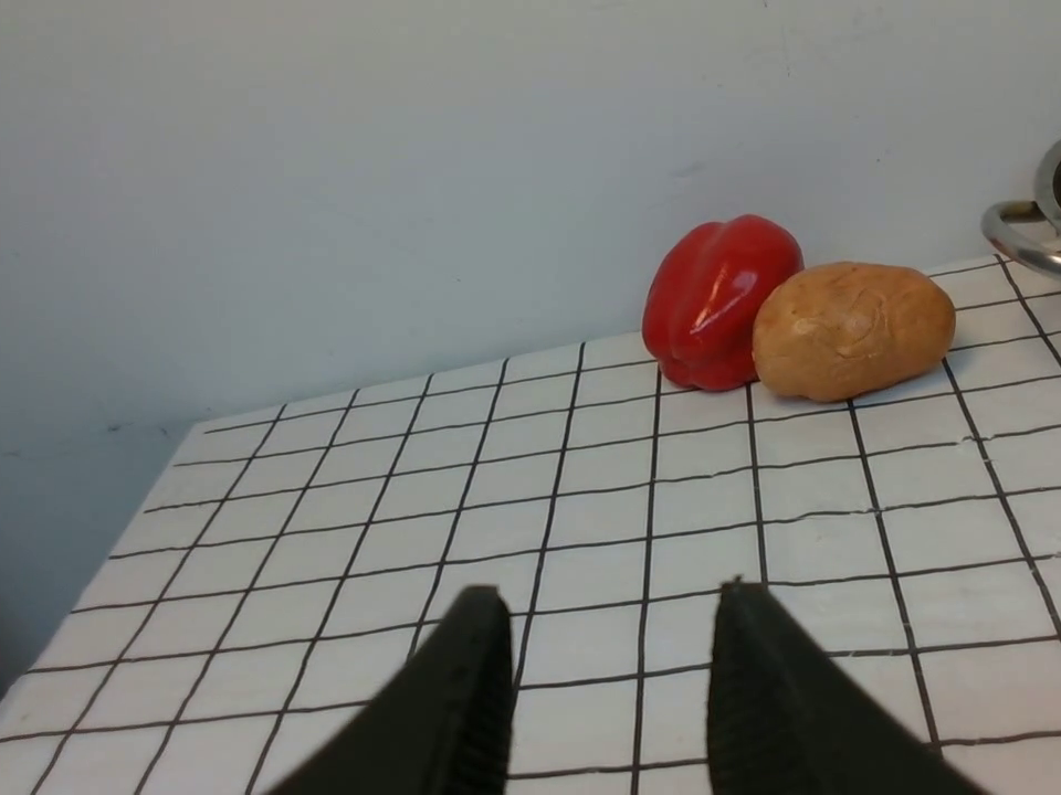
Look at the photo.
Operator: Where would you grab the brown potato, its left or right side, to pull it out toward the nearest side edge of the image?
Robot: right
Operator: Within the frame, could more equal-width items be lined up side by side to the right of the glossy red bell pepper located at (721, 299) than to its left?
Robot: no
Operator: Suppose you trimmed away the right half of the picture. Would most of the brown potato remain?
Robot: no
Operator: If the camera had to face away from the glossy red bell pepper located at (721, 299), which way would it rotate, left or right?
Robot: left
